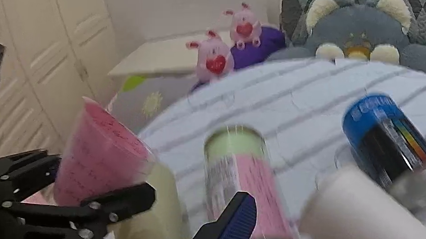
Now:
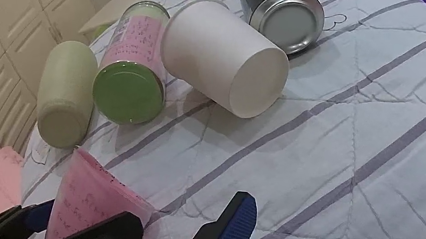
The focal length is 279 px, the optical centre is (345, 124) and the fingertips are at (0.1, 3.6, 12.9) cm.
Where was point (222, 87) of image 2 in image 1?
out of view
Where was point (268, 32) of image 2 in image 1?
[405, 200]
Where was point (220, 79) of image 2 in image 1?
out of view
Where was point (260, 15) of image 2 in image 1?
[402, 189]
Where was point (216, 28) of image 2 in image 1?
[373, 213]
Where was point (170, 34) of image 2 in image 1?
[317, 211]
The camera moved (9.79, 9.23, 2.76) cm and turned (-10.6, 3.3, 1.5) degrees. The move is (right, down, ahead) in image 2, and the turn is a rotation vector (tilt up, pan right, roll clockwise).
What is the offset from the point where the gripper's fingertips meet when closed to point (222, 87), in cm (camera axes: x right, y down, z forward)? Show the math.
In image 1: out of view, so can't triangulate
Depth ≈ 15.6 cm
Right of the camera ≈ -7.4 cm
Down from the camera ≈ -2.3 cm
From the fingertips = (right, down, depth) - fingertips = (-7.4, -2.3, 15.6) - (0.1, 3.6, 12.9) = (-7.5, -5.9, 2.7) cm
Would the fingertips close on that exact spot? no
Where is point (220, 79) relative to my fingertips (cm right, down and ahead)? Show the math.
In image 1: out of view, so can't triangulate
Depth ≈ 15.5 cm
Right of the camera ≈ -7.5 cm
Down from the camera ≈ -2.7 cm
From the fingertips = (right, down, depth) - fingertips = (-7.5, -2.7, 15.5) - (0.1, 3.6, 12.9) = (-7.6, -6.3, 2.6) cm
Would the fingertips close on that exact spot? no
